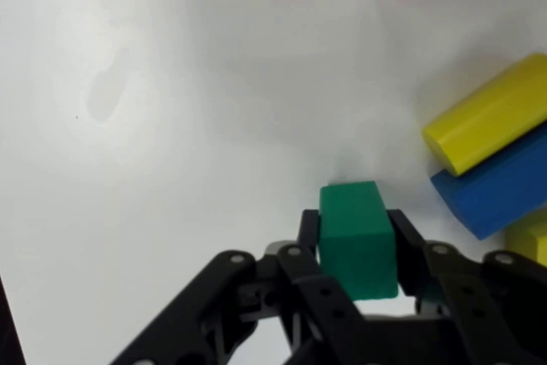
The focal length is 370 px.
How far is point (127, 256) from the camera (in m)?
0.224
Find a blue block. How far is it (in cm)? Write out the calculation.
Position in the image: (520, 178)
Endpoints: (500, 150), (534, 209)
Size in pixels = √((534 − 500)² + (209 − 150)²) = 68 px
Actual size ≈ 3.2 cm
Depth = focal length × actual size / size in pixels = 370 × 3.2 / 68 = 17.4 cm
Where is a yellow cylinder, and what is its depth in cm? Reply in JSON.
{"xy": [500, 114], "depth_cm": 16.5}
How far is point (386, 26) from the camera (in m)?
0.181
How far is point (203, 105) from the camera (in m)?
0.195
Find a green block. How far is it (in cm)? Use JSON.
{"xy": [357, 263], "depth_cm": 14.6}
